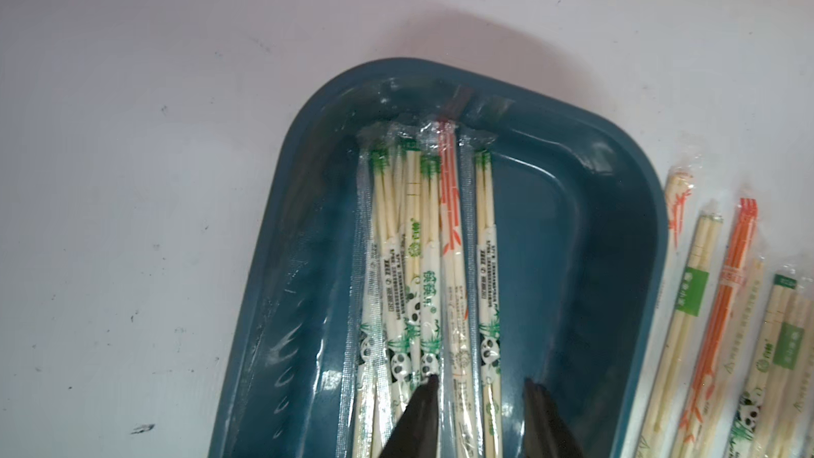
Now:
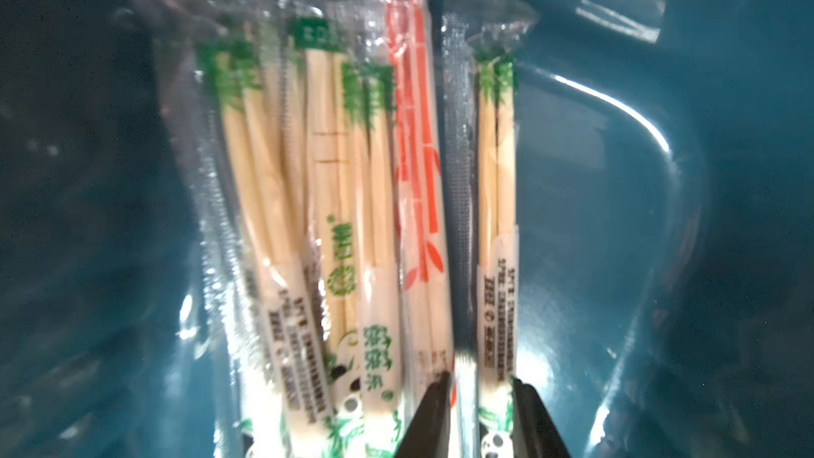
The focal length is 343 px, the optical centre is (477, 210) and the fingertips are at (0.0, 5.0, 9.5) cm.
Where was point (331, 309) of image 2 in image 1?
[409, 264]
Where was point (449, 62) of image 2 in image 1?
[463, 153]
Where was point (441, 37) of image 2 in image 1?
[460, 144]
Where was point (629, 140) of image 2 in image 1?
[548, 186]
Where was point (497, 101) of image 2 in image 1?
[483, 168]
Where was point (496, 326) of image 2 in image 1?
[486, 276]
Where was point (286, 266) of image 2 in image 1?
[393, 239]
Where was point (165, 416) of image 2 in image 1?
[323, 337]
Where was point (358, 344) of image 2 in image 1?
[420, 282]
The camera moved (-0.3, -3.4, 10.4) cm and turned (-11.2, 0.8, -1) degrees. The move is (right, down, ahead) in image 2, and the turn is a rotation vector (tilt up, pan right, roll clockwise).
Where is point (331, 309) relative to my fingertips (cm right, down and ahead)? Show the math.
Match in image 1: (409, 264)
Lens distortion: small
Without the rotation = (409, 264) rotated by (11.2, -0.8, 1) degrees = (404, 195)
Shift in y = 195 - 309 = -114 px
Pixels from centre = 195 - 210 = -15 px
Depth = (focal length * move down - pixels from centre * move ahead) / shift = (343 * (-3.4) - (-15) * 10.4) / (-114) = (-1166.2 - (-156)) / (-114) = -1010.2 / (-114) = 8.9 cm
Right of the camera ~ -3.8 cm
Down from the camera ~ 2.4 cm
Offset = (right, down, depth) - fingertips = (-3.8, 2.4, 8.9) - (0.0, 5.0, 9.5) = (-3.8, -2.6, -0.6) cm
Would the fingertips close on that exact spot? no
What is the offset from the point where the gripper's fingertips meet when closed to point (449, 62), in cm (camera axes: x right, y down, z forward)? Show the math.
Match in image 1: (463, 153)
Lens distortion: small, but non-square pixels can throw off triangulation
Depth ~ 8.4 cm
Right of the camera ~ -0.7 cm
Down from the camera ~ -3.4 cm
Offset = (right, down, depth) - fingertips = (-0.7, -3.4, 8.4) - (0.0, 5.0, 9.5) = (-0.7, -8.4, -1.1) cm
Would the fingertips close on that exact spot? no
